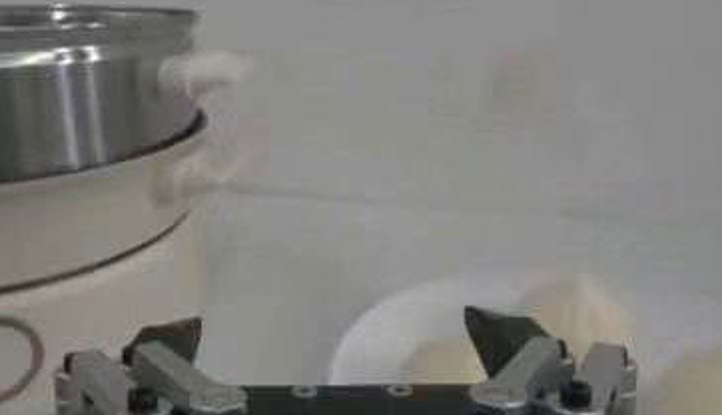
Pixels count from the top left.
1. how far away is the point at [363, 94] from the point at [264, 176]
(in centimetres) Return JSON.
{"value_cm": 14.6}
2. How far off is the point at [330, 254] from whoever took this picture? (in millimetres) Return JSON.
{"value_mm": 630}
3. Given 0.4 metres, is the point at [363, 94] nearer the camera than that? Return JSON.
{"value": false}
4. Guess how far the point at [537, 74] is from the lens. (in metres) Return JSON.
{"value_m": 0.684}
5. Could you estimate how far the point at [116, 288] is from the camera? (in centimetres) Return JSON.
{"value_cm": 37.2}
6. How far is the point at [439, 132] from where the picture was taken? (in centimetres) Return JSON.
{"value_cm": 71.0}
